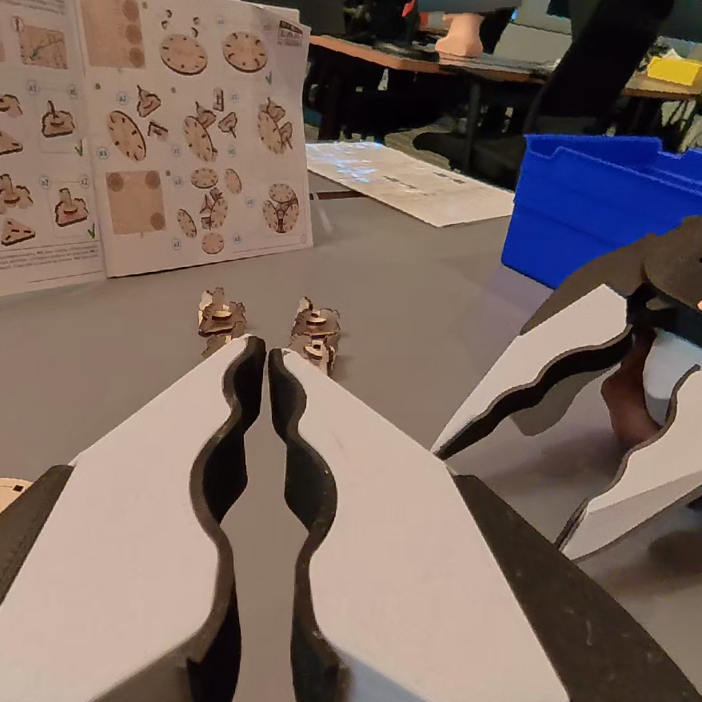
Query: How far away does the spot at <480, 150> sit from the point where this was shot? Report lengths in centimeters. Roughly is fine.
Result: Its depth is about 242 centimeters.
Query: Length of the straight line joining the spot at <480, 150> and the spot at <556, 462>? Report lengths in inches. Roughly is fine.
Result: Best guess: 88 inches.
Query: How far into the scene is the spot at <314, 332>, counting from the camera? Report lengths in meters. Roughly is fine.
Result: It's 0.39 meters away.
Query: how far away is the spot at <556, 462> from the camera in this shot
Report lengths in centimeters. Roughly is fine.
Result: Roughly 33 centimeters.
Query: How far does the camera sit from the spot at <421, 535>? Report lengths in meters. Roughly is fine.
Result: Its depth is about 0.08 meters.
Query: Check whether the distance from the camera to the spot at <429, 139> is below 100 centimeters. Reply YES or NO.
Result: NO
